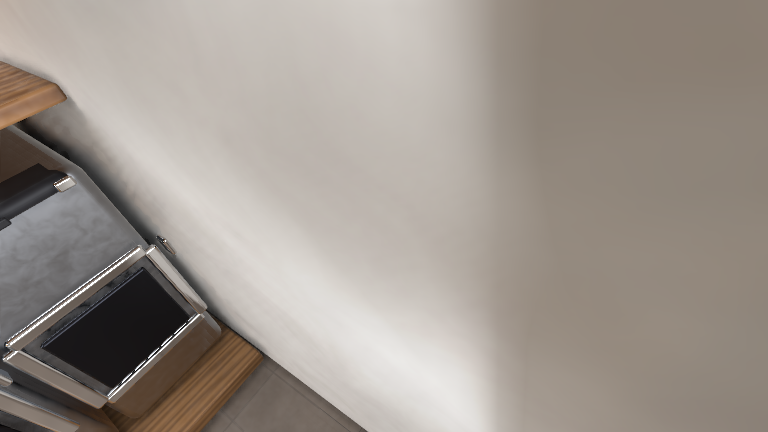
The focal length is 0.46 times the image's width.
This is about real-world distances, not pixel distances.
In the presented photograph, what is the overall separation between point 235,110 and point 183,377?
2032mm

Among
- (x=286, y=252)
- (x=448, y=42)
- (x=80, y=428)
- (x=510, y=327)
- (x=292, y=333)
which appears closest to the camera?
(x=448, y=42)

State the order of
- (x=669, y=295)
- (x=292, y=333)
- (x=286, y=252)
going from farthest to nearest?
(x=292, y=333)
(x=286, y=252)
(x=669, y=295)

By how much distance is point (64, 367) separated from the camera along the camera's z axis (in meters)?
1.48

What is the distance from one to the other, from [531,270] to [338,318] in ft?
1.99

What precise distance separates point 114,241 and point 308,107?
1462mm

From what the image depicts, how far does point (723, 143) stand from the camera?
0.22 m

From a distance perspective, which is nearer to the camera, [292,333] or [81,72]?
[81,72]

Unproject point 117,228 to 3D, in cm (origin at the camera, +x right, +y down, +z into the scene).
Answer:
(-106.7, 5.0, 147.2)

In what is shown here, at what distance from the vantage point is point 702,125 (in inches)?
8.82

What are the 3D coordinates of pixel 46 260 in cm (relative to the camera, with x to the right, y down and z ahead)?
(-120.2, 15.9, 131.0)

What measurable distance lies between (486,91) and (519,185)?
0.300 feet

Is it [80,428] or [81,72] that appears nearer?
[81,72]

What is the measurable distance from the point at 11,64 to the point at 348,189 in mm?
1361

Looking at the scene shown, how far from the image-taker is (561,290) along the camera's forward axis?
388 mm

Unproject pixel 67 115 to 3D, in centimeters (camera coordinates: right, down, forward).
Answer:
(-99.6, -31.6, 115.8)

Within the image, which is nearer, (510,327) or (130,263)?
(510,327)

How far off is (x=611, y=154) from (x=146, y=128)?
0.89 metres

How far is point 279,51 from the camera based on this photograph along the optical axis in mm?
399

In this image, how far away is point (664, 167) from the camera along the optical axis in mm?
252

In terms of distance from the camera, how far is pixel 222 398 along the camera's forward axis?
6.447ft

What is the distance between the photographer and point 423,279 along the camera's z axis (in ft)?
1.77

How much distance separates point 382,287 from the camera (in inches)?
25.15
